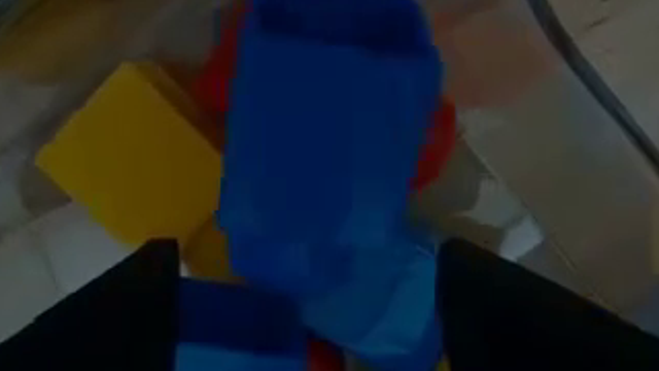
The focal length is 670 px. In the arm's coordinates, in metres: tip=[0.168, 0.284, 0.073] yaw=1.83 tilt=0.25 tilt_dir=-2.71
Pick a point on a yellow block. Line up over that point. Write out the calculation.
Yellow block: at (132, 161)
Going straight down, the gripper lands at: (316, 251)
Offset right in the image ≈ -0.040 m
Offset up in the image ≈ 0.016 m
Image right, in the arm's axes = (cos(yaw), sin(yaw)) = (cos(1.83), sin(1.83)) = (-0.256, 0.967)
Image up, in the arm's axes = (-sin(yaw), cos(yaw)) = (-0.967, -0.256)
Move = offset right × image right + offset up × image up = -0.040 × (-0.256, 0.967) + 0.016 × (-0.967, -0.256) = (-0.005, -0.043) m
New position = tip + move = (0.168, 0.284) + (-0.005, -0.043) = (0.163, 0.241) m
Length of the move = √((-0.005)² + (-0.043)²) = 0.043 m
Already lined up (within 0.02 m)? 0.043 ≥ 0.02, so no
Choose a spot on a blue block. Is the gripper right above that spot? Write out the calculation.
Blue block: at (338, 66)
Going straight down, the gripper lands at: (316, 251)
Offset right in the image ≈ 0.003 m
Offset up in the image ≈ 0.034 m
Image right, in the arm's axes = (cos(yaw), sin(yaw)) = (cos(1.83), sin(1.83)) = (-0.256, 0.967)
Image up, in the arm's axes = (-sin(yaw), cos(yaw)) = (-0.967, -0.256)
Move = offset right × image right + offset up × image up = 0.003 × (-0.256, 0.967) + 0.034 × (-0.967, -0.256) = (-0.034, -0.006) m
New position = tip + move = (0.168, 0.284) + (-0.034, -0.006) = (0.134, 0.278) m
Length of the move = √((-0.034)² + (-0.006)²) = 0.035 m
Lined up (within 0.02 m)? 0.035 ≥ 0.02, so no
